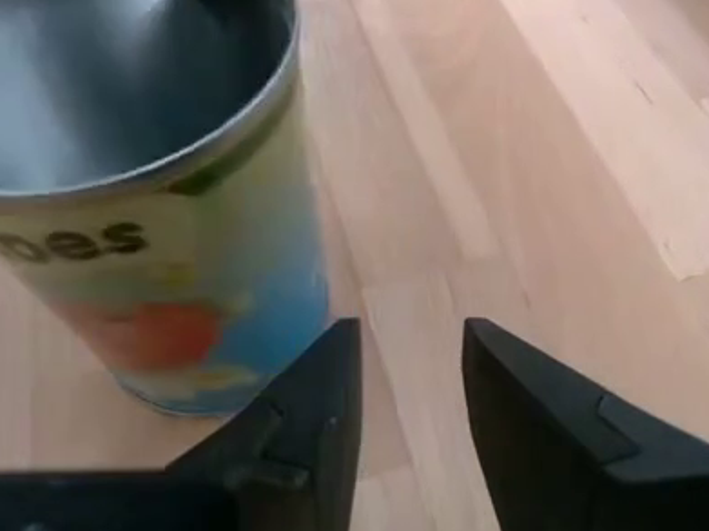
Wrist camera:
(1) How far is the surface at (102, 325) from the surface at (155, 216)?
1) 37 millimeters
2) 66 millimeters
Solution: 1
(2) How much is the distance from the surface at (490, 432) to the surface at (46, 22)?
1) 72 millimeters
2) 102 millimeters
Solution: 2
(3) Between the surface at (446, 102) and the surface at (291, 492), how far is it?
1) 190 millimeters
2) 45 millimeters
3) 92 millimeters
Solution: 1
(4) Depth of the surface at (22, 216) from the viewer?
1) 35 millimeters
2) 85 millimeters
3) 54 millimeters
4) 22 millimeters
Solution: 2
(5) The surface at (446, 102) — depth?
1) 214 millimeters
2) 78 millimeters
3) 355 millimeters
4) 129 millimeters
Solution: 1
(6) Which is the far one, the surface at (155, 216) or the surface at (102, 325)?
1) the surface at (155, 216)
2) the surface at (102, 325)
Solution: 2
